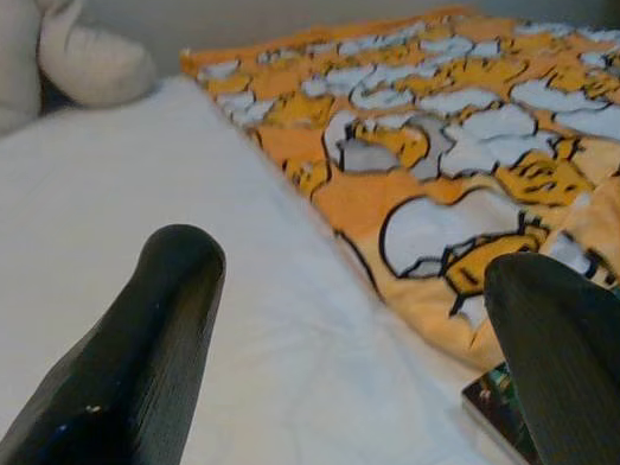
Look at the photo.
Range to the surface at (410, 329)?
Close to 36.3 cm.

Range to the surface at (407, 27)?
Close to 111.0 cm.

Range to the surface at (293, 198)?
Close to 54.6 cm.

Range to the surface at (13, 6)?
Close to 83.8 cm.

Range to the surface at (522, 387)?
Close to 9.2 cm.

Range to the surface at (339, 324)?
Close to 37.8 cm.

